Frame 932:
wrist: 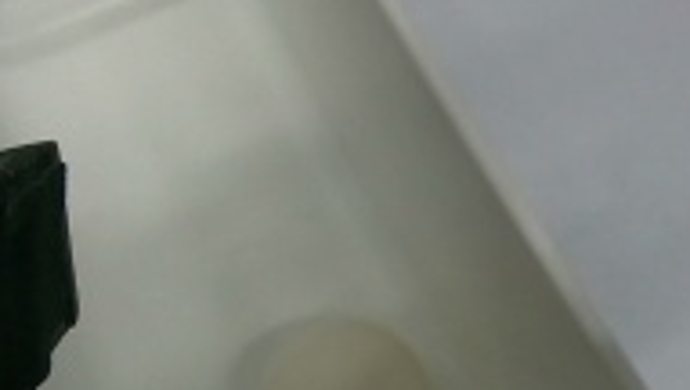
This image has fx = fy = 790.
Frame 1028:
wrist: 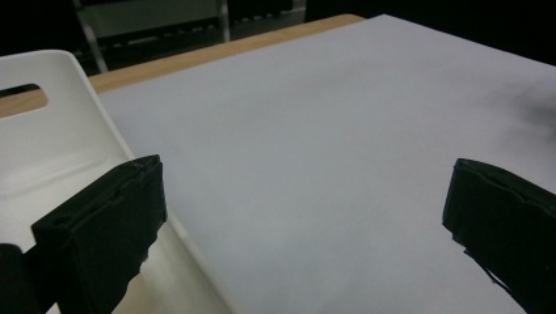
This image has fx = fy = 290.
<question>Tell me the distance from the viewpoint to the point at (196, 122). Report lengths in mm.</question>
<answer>~315 mm</answer>
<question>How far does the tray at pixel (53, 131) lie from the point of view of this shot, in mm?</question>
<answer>~242 mm</answer>
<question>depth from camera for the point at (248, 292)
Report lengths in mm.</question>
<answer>~181 mm</answer>
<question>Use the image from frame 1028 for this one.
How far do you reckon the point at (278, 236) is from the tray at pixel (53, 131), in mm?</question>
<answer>~212 mm</answer>
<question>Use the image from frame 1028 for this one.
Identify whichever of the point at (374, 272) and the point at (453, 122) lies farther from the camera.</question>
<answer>the point at (453, 122)</answer>
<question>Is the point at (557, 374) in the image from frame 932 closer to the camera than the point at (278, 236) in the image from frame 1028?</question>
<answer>yes</answer>
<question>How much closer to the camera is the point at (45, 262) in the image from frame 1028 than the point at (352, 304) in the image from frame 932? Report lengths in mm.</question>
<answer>164 mm</answer>
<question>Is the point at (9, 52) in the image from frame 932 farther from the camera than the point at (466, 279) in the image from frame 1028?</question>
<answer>yes</answer>
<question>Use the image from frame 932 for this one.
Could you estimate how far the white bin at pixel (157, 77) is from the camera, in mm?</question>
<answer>~244 mm</answer>
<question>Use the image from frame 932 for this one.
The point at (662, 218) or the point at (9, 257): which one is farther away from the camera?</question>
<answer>the point at (662, 218)</answer>
